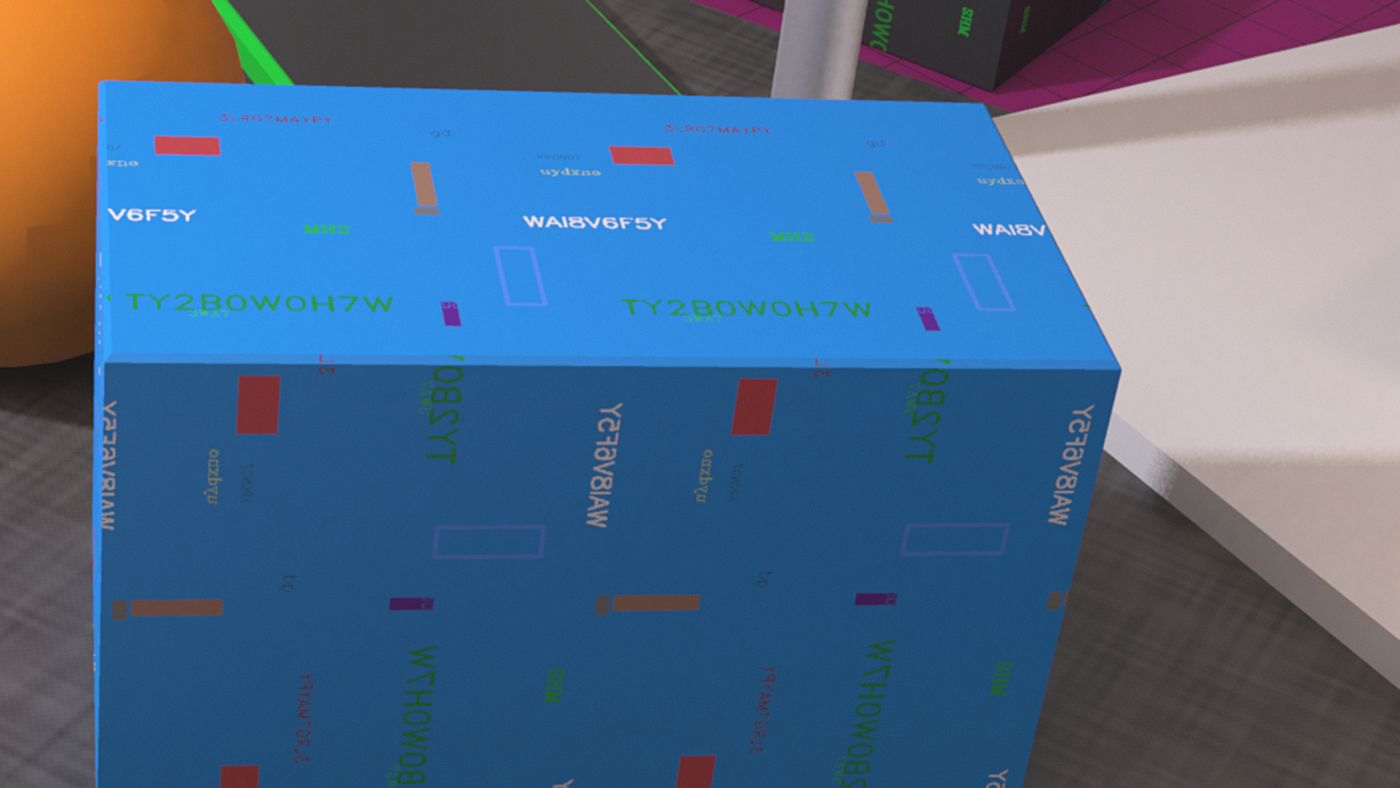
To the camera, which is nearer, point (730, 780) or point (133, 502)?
point (133, 502)

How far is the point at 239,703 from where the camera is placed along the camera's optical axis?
363 millimetres

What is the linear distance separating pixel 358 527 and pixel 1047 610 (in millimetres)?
89

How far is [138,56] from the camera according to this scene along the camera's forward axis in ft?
1.39

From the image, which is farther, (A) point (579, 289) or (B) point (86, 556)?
(B) point (86, 556)

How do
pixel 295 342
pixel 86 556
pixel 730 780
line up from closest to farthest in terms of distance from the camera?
1. pixel 295 342
2. pixel 730 780
3. pixel 86 556

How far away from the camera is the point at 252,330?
0.34 metres

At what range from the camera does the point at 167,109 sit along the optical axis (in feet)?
1.25

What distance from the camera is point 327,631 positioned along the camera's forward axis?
359mm

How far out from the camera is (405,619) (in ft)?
1.18

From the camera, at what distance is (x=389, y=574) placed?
0.36 meters

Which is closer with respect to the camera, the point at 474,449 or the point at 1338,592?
the point at 474,449

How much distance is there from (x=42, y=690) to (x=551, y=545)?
8.1 cm

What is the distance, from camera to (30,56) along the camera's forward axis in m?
0.41

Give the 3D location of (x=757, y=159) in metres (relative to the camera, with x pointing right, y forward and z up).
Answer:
(0.007, 0.388, 0.030)

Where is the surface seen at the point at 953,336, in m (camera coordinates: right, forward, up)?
(0.030, 0.358, 0.007)

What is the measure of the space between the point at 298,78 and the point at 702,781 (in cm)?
19.2

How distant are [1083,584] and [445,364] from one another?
0.453 feet

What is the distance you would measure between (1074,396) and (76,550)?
0.15 meters

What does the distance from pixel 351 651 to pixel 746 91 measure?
225 mm

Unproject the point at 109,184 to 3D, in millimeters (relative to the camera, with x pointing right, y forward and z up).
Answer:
(-72, 363, 25)

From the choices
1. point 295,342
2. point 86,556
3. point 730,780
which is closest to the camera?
point 295,342

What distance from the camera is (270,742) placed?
36.8 cm
